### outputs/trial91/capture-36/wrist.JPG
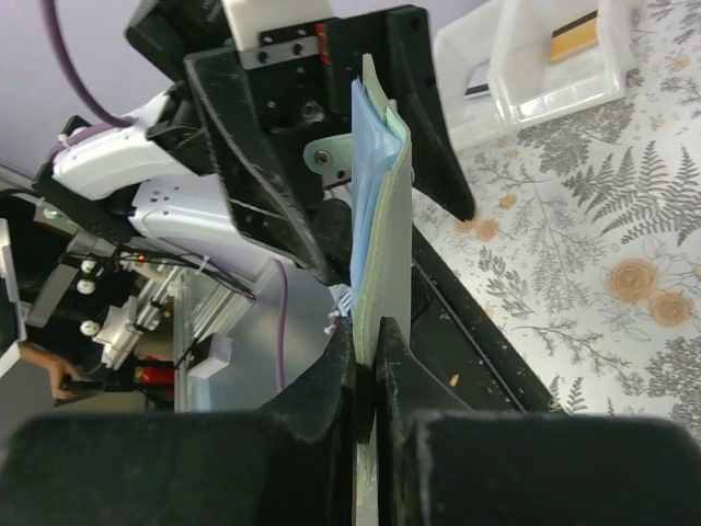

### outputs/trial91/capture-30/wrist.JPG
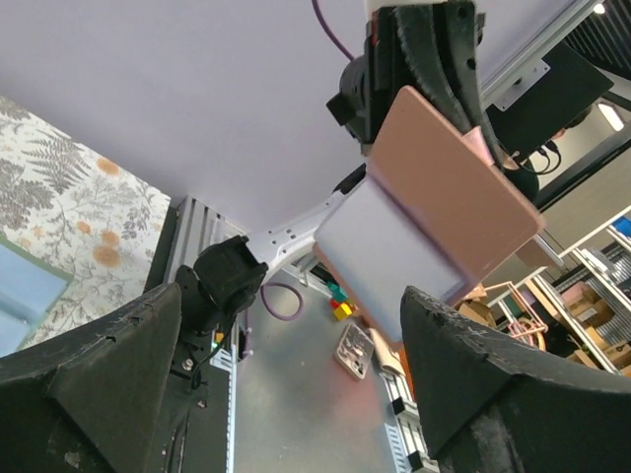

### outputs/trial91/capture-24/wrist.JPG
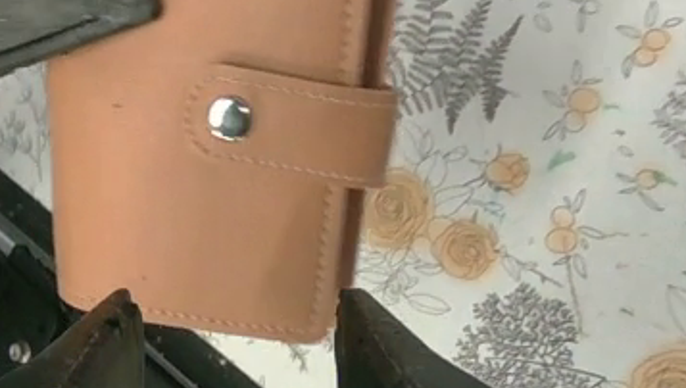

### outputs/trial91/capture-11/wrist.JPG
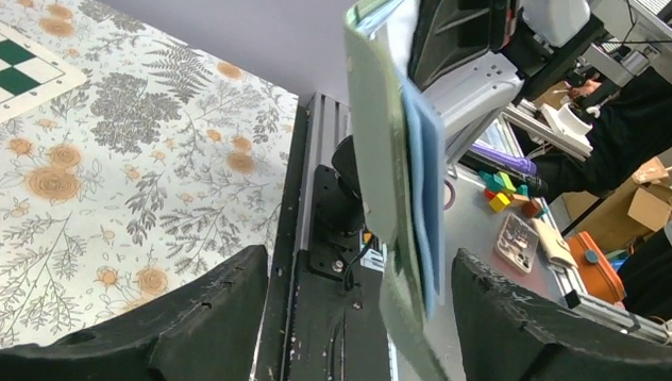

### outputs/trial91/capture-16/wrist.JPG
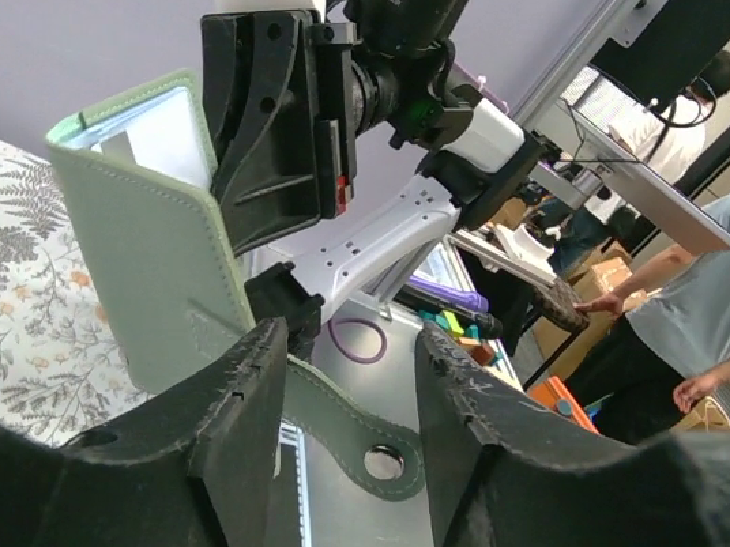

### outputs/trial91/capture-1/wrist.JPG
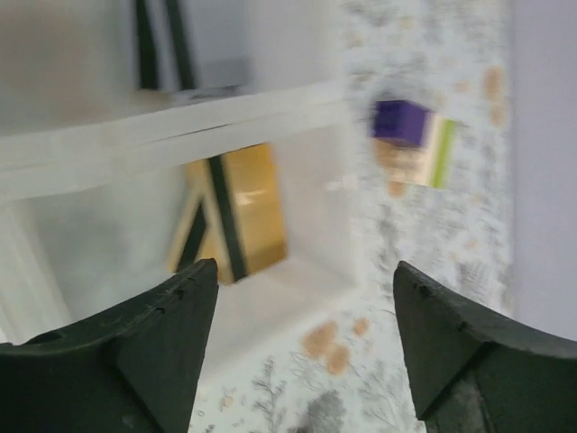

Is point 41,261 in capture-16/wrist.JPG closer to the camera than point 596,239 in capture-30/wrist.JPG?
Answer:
Yes.
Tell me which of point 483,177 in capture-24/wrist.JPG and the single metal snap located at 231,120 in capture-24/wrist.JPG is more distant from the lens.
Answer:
Point 483,177 in capture-24/wrist.JPG.
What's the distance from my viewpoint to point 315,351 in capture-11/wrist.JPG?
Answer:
47.4 centimetres.
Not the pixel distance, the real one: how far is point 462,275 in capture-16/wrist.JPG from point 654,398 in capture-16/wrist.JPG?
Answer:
86.1 centimetres.
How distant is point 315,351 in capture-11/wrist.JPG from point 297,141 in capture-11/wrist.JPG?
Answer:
34.9 centimetres.
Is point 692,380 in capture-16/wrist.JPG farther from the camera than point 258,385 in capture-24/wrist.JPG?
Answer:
Yes.
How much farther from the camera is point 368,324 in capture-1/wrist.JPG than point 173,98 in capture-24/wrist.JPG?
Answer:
19.4 centimetres.
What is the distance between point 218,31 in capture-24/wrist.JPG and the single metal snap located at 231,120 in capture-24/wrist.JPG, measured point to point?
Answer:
1.9 centimetres.
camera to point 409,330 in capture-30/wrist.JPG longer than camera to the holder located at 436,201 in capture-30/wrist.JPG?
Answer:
No.
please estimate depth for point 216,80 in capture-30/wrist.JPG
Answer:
72.4 centimetres.
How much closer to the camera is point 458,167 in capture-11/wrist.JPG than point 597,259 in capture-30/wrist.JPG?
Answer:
290.7 centimetres.
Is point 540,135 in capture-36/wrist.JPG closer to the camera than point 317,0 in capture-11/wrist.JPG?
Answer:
Yes.
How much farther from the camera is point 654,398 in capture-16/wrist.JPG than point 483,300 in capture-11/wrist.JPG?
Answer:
163.0 centimetres.
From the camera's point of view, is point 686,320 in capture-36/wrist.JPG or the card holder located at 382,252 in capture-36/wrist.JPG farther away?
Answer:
Point 686,320 in capture-36/wrist.JPG.
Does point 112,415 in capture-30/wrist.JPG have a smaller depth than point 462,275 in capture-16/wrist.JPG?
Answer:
Yes.
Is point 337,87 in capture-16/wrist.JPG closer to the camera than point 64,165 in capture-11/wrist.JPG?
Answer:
Yes.
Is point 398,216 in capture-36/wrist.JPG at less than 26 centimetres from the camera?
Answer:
Yes.
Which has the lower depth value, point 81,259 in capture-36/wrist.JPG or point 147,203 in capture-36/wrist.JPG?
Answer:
Point 147,203 in capture-36/wrist.JPG.
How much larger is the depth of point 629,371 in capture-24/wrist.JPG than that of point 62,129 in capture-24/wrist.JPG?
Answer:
16.0 centimetres.
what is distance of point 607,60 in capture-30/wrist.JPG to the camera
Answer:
474.3 centimetres.
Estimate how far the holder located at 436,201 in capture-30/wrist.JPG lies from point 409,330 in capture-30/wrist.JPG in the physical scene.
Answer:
9.9 centimetres.
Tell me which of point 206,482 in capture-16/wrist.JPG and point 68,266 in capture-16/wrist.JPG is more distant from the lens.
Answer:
Point 68,266 in capture-16/wrist.JPG.
